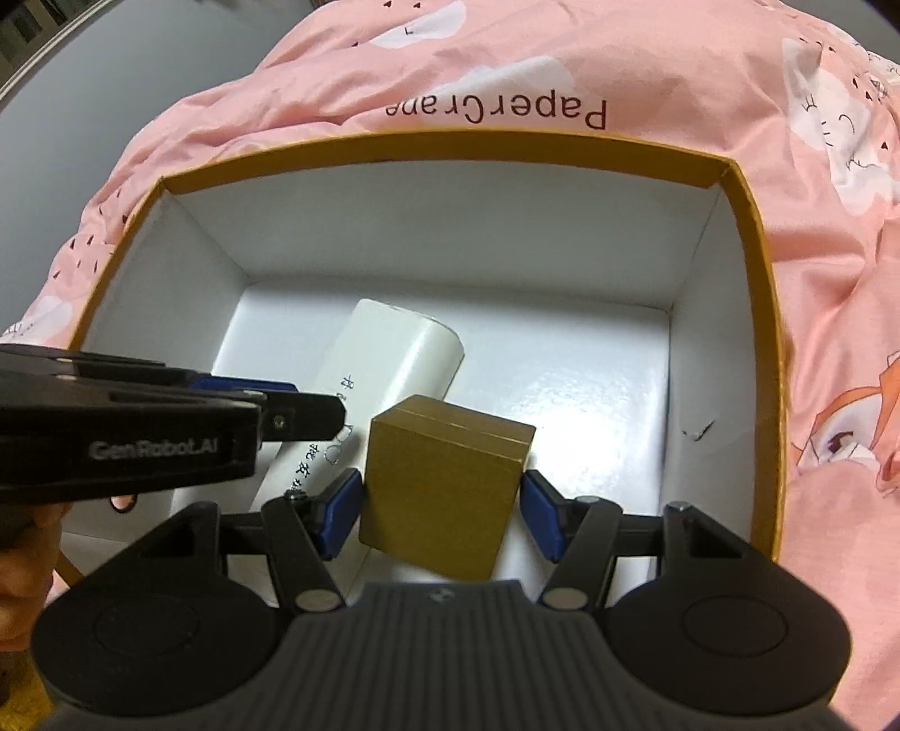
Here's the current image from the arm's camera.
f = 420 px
**If the gripper picked up the white box at (388, 383), would it bring it closer to the camera or farther from the camera to place it at the gold cube box at (445, 484)?**
Closer

**Is the gold cube box at (445, 484) less than 9 cm wide from edge to edge? Return a boolean.**
True

